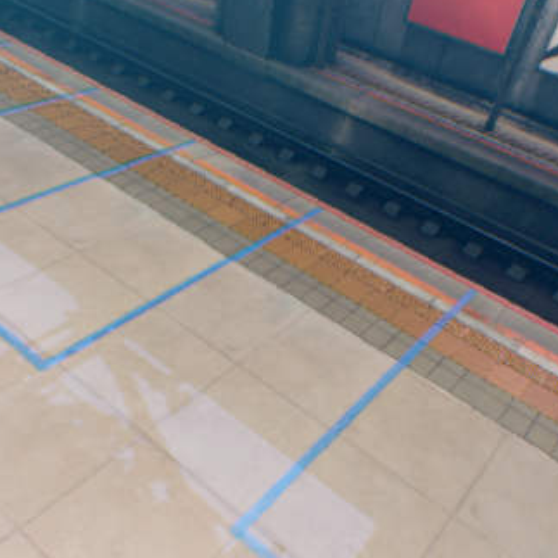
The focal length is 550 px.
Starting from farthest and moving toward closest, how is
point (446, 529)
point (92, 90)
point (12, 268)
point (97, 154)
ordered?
1. point (92, 90)
2. point (97, 154)
3. point (12, 268)
4. point (446, 529)

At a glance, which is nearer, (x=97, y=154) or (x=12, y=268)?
(x=12, y=268)

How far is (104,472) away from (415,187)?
10349 mm

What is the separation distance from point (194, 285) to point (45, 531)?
388 centimetres

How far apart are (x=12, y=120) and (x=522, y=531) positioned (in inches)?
424

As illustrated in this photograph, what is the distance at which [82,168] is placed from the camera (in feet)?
32.3

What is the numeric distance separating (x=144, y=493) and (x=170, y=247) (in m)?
4.14

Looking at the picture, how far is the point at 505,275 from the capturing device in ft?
37.6

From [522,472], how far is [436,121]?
32.5ft

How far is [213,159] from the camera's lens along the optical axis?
10.9 metres

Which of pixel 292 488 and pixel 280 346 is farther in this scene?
pixel 280 346

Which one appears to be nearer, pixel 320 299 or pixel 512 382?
pixel 512 382

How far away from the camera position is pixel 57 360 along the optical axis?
635cm

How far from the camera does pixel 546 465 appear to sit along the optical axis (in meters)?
6.10

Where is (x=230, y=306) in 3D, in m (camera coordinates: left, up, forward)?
(0.66, -0.43, 7.54)

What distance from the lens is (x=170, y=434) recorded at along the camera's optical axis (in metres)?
5.72

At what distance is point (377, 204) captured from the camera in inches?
513

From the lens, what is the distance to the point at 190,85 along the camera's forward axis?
1689cm

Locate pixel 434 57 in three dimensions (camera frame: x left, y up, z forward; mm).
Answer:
(-3981, 5457, 15494)

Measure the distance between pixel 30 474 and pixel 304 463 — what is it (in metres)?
2.76

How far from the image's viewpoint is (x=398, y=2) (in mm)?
15578

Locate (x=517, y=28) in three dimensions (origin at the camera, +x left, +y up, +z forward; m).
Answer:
(-5.48, 5.56, 14.04)

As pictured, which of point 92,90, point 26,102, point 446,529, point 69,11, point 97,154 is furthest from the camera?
point 69,11
